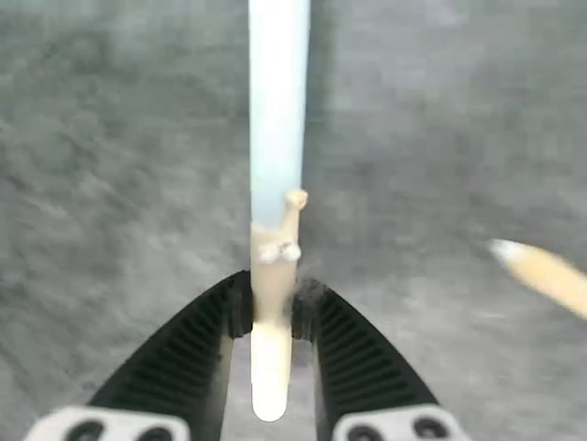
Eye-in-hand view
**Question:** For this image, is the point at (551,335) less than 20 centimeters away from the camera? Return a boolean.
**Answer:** true

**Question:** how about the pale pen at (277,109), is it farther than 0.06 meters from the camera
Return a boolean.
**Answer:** true

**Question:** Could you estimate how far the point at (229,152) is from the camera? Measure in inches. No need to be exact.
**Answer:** ~4 inches

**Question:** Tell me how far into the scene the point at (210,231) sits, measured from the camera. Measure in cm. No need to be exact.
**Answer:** ~12 centimeters

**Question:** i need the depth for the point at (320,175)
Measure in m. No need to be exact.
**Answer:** ~0.11 meters

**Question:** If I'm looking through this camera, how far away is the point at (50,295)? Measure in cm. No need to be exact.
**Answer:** ~13 centimeters

